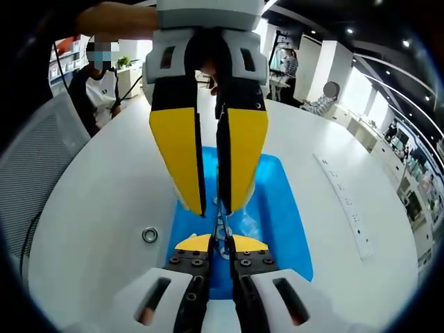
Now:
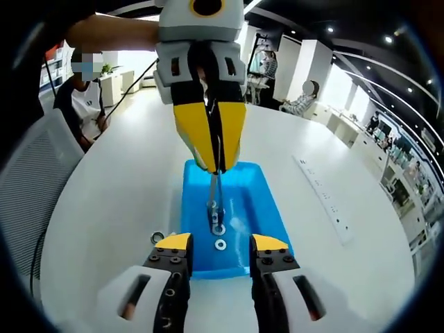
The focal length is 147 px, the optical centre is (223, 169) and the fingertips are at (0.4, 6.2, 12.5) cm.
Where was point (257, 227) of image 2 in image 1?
[271, 232]
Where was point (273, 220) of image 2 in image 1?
[291, 225]
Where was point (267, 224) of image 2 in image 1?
[283, 229]
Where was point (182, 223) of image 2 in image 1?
[174, 220]
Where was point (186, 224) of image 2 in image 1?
[181, 222]
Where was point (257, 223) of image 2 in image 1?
[271, 227]
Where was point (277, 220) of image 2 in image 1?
[297, 225]
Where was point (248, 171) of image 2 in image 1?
[266, 165]
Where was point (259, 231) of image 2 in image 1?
[272, 236]
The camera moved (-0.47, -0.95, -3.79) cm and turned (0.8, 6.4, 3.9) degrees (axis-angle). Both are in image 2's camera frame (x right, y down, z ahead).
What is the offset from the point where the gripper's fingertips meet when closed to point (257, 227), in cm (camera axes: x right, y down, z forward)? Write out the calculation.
Match in image 1: (271, 232)
Lens distortion: small
Without the rotation = (271, 232) rotated by (-0.8, -6.4, -3.9) degrees = (258, 230)
Parallax in y = 230 − 227 = 3 px, too small to triangulate
Depth by eye ≈ 20.3 cm
Right of the camera ≈ 5.2 cm
Down from the camera ≈ 8.8 cm
From the fingertips = (right, down, depth) − fingertips = (5.2, 8.8, 20.3) − (0.4, 6.2, 12.5) = (4.8, 2.6, 7.8) cm
Is that point where the fingertips would close? no
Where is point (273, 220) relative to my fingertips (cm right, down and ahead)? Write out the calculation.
Match in image 1: (291, 225)
Lens distortion: too large to triangulate
Depth by eye ≈ 17.6 cm
Right of the camera ≈ 6.6 cm
Down from the camera ≈ 6.8 cm
From the fingertips = (right, down, depth) − fingertips = (6.6, 6.8, 17.6) − (0.4, 6.2, 12.5) = (6.2, 0.6, 5.1) cm
Is that point where the fingertips would close? no
